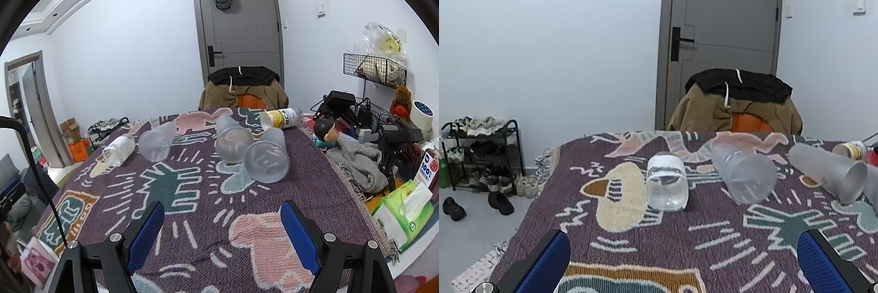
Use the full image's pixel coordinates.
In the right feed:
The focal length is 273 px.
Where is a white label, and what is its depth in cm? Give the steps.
Pixel: (666, 162)
Endpoints: (648, 161), (683, 164)
Span in pixels = sqrt((683 - 648)**2 + (164 - 161)**2) = 35 px
Physical span ~ 5.7 cm
Depth = focal length * physical span / span in pixels = 273 * 5.7 / 35 = 44.5 cm
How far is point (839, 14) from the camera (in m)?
1.167
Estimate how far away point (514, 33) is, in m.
1.506
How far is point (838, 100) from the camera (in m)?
1.276
